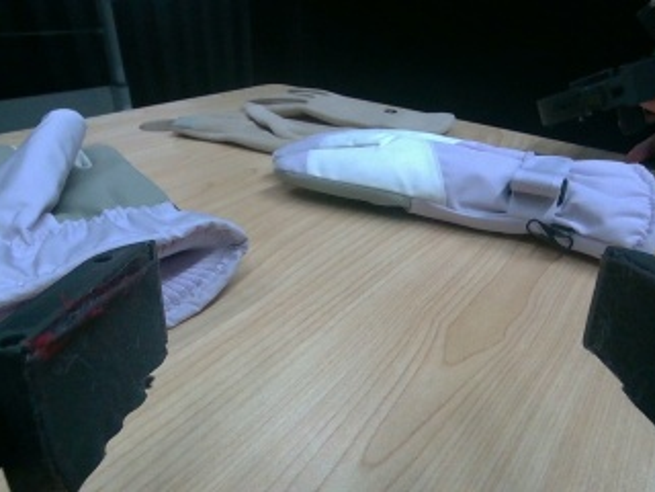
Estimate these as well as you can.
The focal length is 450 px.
The distance between the lens and the point at (457, 273) is twenty-four centimetres.
The distance between the lens and the point at (125, 142) is forty-two centimetres.
The distance between the lens and the point at (328, 216) is thirty centimetres.
